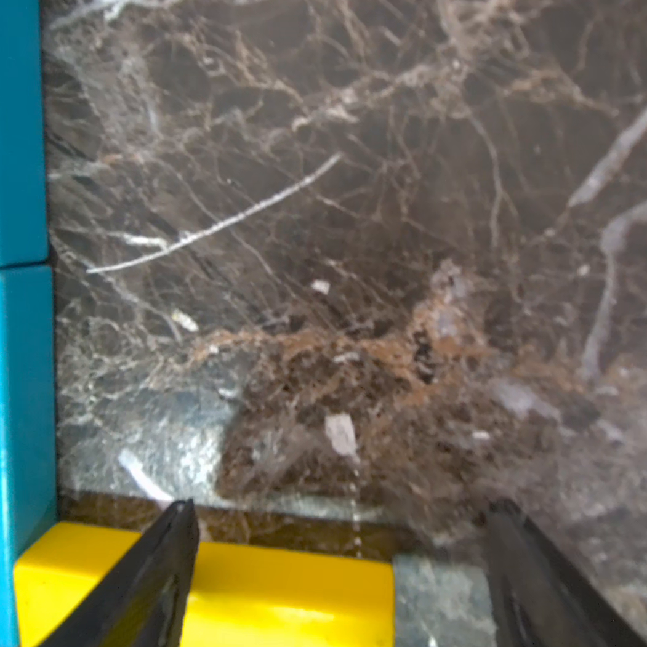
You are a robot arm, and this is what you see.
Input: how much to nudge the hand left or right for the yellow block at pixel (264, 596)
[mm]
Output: 16 left
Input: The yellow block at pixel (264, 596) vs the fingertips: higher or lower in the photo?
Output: lower
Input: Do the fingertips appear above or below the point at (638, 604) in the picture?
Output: above
